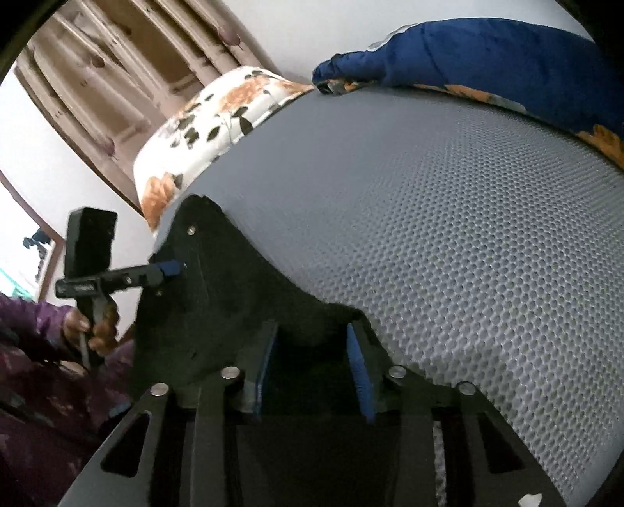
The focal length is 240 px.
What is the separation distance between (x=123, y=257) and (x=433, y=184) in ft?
5.181

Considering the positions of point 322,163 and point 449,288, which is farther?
point 322,163

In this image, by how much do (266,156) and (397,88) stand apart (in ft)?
0.852

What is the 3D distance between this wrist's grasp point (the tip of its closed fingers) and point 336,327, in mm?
14

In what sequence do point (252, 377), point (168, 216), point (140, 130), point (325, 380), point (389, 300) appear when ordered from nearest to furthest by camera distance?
1. point (252, 377)
2. point (325, 380)
3. point (389, 300)
4. point (168, 216)
5. point (140, 130)

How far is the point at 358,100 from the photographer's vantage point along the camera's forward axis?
1.136 ft

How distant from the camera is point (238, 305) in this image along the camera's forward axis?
0.170 meters

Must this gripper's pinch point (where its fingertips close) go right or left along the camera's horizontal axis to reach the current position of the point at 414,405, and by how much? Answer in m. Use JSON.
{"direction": "right", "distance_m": 0.029}

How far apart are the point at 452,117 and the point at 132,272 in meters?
0.386

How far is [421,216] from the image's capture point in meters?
0.157

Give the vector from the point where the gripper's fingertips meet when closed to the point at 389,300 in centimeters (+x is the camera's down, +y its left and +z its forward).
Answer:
(-1.6, -4.6, 0.8)

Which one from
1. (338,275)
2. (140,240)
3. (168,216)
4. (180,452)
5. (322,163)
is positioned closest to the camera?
(180,452)

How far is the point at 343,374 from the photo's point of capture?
116mm

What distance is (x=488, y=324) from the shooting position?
0.098 m

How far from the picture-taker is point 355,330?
0.337 feet

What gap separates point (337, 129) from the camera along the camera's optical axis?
0.308 metres

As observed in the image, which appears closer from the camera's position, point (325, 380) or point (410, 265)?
point (325, 380)

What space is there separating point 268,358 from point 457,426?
0.069m

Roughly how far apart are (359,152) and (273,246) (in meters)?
0.142

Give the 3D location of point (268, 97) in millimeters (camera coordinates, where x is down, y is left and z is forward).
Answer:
(-466, 116, 544)

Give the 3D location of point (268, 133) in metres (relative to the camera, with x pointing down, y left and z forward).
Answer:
(-0.285, 0.090, 0.462)

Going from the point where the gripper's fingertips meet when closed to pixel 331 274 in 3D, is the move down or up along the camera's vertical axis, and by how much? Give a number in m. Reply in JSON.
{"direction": "up", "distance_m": 0.030}

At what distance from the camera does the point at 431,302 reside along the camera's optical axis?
123 mm

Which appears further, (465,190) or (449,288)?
(465,190)

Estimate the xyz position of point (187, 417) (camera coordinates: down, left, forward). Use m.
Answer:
(0.048, 0.039, 0.058)

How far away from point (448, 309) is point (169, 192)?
2.336 feet

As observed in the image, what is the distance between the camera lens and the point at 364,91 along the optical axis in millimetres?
367
